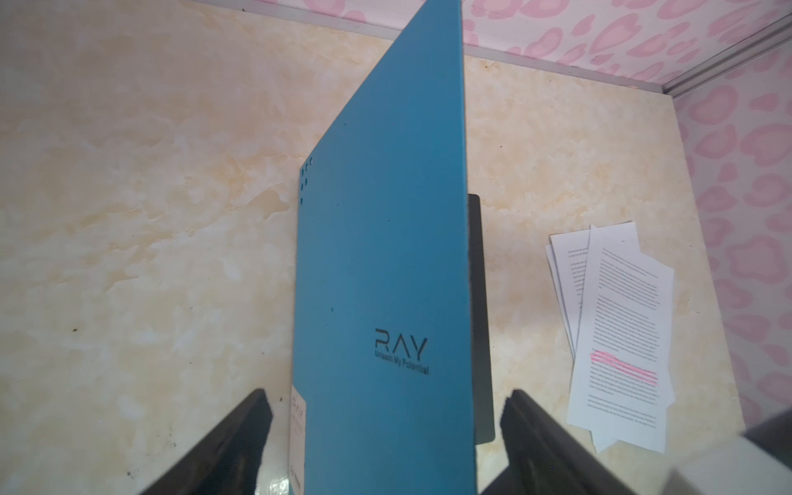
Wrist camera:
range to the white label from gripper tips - 8.3 inches.
